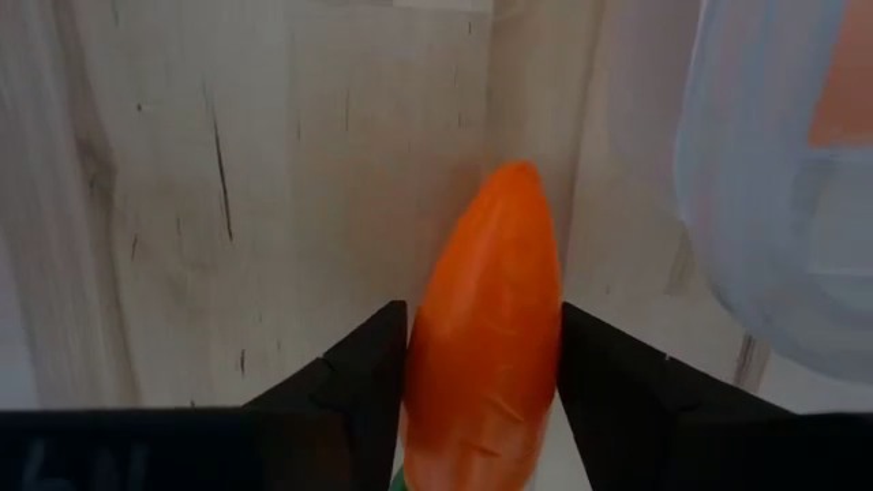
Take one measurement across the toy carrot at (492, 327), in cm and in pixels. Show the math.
Real span: about 2.9 cm
Opposite edges: (415, 323), (558, 332)
Span in pixels = sqrt((558 - 415)^2 + (332 - 323)^2) = 143 px
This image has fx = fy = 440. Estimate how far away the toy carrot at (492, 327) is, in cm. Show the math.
Distance = focal length * real span / span in pixels = 440 * 2.9 / 143 = 8.9 cm
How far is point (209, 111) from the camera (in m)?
0.089
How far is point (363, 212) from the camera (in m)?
0.099
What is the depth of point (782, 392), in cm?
12.9
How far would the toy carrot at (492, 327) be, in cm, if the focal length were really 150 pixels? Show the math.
Distance = focal length * real span / span in pixels = 150 * 2.9 / 143 = 3.0 cm
